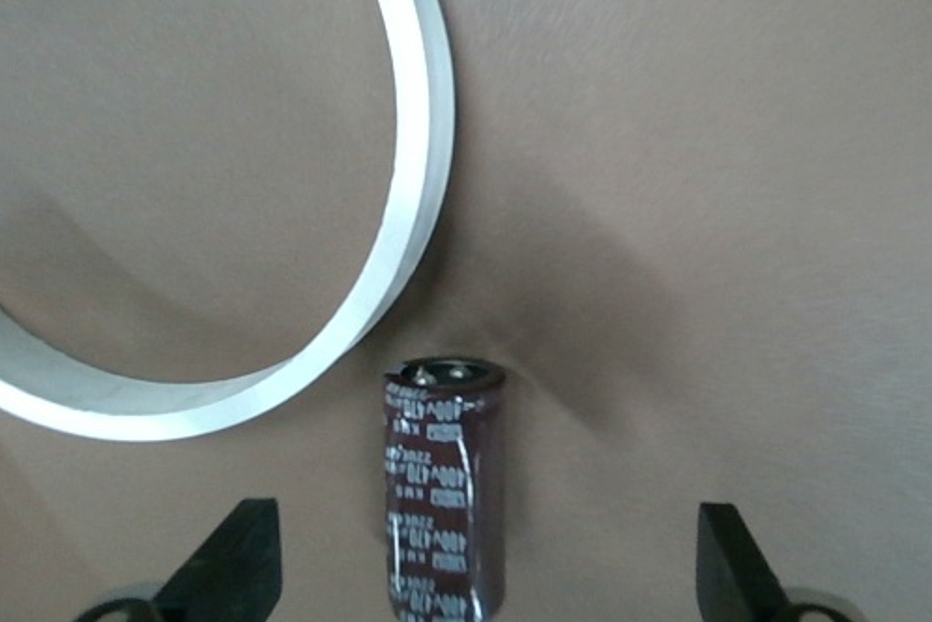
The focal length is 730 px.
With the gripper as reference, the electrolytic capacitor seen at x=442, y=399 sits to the left.
